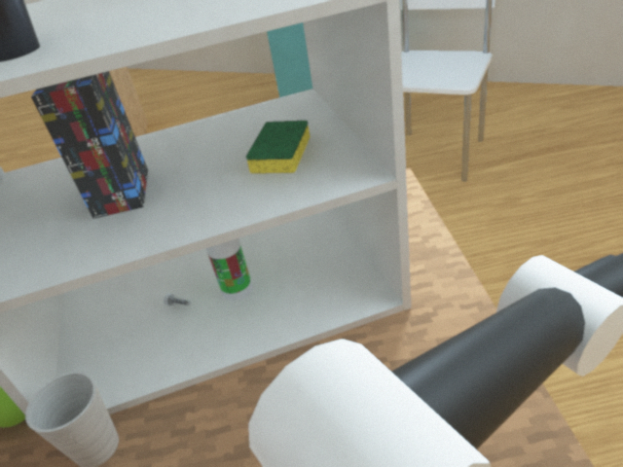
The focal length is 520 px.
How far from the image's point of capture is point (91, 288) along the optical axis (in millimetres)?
869

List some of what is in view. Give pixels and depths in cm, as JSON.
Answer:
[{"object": "cup", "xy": [85, 431], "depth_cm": 57.8}, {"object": "sponge", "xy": [278, 147], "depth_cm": 65.7}, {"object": "box", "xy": [95, 142], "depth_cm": 58.1}, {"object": "bottle", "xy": [231, 269], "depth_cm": 75.8}]

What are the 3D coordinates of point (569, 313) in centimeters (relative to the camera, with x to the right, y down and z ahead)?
(19.8, 6.1, 39.5)

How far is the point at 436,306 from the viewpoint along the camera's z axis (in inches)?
29.25

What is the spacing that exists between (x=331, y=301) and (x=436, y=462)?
575mm

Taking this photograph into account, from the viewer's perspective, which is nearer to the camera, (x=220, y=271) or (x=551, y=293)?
(x=551, y=293)

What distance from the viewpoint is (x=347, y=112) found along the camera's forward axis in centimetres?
71.4

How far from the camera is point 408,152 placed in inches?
105.85

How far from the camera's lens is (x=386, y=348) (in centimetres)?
69.8

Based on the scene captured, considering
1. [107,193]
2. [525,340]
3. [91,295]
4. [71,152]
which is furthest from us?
[91,295]

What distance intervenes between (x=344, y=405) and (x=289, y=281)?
1.968ft

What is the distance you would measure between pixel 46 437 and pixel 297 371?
0.468 m

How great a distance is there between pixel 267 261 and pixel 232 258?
11.8cm

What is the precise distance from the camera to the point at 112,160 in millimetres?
597

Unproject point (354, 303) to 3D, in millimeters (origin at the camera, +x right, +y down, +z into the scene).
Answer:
(63, 102, 755)

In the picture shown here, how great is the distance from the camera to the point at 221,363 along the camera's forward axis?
2.309 ft

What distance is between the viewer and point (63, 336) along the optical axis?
79.0 cm

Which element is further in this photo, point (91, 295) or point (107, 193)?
point (91, 295)
